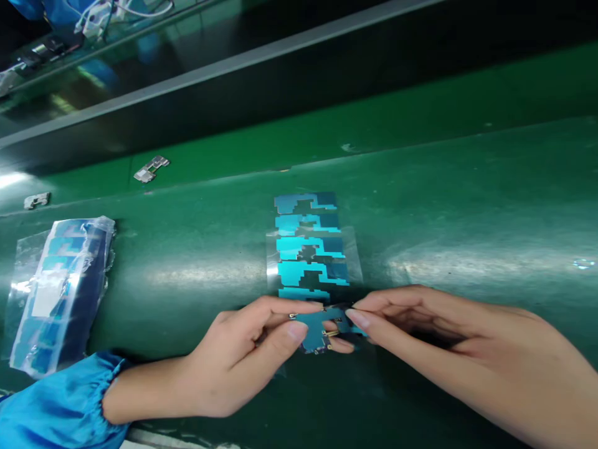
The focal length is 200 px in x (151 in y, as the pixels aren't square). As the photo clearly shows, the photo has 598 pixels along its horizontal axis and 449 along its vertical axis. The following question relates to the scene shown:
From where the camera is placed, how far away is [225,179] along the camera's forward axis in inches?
10.47

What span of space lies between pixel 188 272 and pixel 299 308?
13.6cm

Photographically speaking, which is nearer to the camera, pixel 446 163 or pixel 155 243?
pixel 155 243

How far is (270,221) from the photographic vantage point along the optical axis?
24.8cm

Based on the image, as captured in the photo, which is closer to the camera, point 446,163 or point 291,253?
point 291,253

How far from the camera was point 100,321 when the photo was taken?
0.592 ft

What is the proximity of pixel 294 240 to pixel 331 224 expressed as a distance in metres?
0.046

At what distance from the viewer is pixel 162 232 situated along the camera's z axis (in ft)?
0.762

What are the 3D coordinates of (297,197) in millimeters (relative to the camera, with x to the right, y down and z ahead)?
(-3, -43, 262)

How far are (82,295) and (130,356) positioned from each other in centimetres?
11.4

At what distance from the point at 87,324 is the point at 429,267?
0.400 meters

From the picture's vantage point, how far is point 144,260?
0.706 ft

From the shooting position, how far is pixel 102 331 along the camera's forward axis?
17.7cm

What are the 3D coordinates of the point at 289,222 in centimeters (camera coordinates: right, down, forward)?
(-1.1, -0.3, 24.9)

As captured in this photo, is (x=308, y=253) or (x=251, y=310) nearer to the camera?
(x=251, y=310)

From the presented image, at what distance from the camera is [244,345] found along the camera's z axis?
0.142m

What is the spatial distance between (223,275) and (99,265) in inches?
7.28

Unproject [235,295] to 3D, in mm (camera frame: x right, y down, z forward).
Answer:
(-68, 107, 214)

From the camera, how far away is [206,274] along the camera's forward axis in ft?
0.713

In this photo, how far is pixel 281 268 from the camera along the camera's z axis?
0.754 ft

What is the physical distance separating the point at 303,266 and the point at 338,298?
4.9cm
